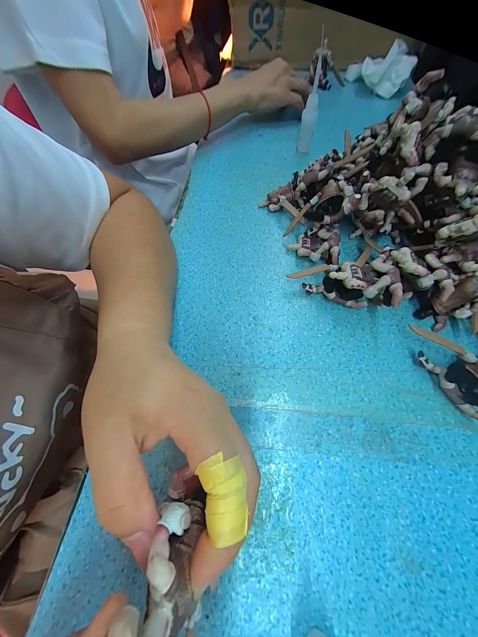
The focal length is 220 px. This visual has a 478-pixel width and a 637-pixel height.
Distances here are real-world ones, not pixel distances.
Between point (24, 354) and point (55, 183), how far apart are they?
0.137 meters

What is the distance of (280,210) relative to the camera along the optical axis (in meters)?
0.296

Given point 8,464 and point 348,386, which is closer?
point 8,464

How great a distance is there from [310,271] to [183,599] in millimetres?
236

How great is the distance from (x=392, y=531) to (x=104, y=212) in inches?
14.27

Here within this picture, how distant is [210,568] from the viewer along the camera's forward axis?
8.2 cm

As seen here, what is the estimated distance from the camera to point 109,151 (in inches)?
11.76

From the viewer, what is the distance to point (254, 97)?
34.9cm

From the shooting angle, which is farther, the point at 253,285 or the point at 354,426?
the point at 253,285

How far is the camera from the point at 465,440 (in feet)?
0.588

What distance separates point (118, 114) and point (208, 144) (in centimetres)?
15.5

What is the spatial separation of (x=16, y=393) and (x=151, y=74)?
511 mm

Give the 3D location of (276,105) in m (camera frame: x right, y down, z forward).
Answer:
(0.064, -0.368, 0.373)

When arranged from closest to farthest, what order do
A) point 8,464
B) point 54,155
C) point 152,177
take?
point 8,464
point 54,155
point 152,177

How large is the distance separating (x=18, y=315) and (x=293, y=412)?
0.235 m

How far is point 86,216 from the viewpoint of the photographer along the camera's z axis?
7.87 inches

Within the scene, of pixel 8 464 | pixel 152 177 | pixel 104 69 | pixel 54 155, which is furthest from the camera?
pixel 152 177

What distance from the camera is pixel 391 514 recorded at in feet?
0.533

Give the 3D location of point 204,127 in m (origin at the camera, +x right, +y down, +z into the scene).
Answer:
(-0.052, -0.292, 0.331)

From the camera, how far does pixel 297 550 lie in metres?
0.157

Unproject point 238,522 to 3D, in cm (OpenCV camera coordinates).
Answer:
(0.0, 8.1, 8.5)

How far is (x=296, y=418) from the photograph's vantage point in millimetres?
192

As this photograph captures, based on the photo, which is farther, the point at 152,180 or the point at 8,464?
the point at 152,180
